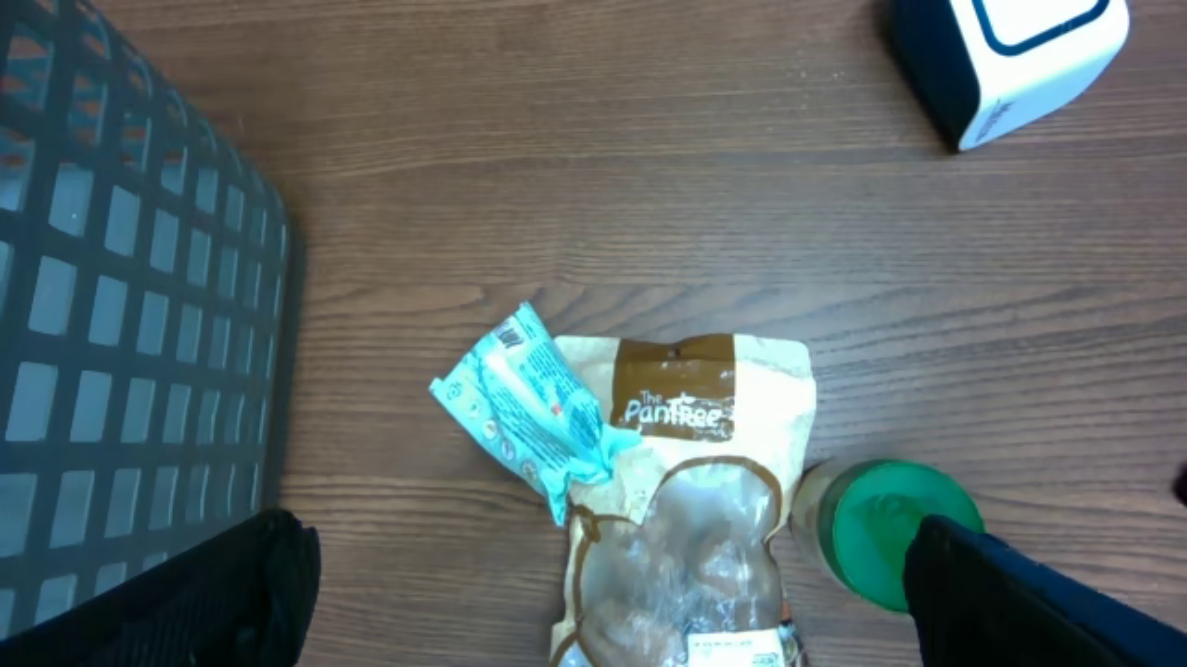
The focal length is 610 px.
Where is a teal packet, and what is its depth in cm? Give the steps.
Location: (512, 395)
Endpoints: (494, 457), (579, 380)
Size in the image = √((579 - 494)² + (457 - 380)²) = 115 px
True size ≈ 6.4 cm
Distance from the camera = focal length × true size / size in the image = 610 × 6.4 / 115 = 33.9 cm
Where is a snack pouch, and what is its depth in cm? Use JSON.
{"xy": [674, 584], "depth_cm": 31.3}
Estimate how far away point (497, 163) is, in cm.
40.6
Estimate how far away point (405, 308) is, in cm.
39.2
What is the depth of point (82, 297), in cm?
21.2
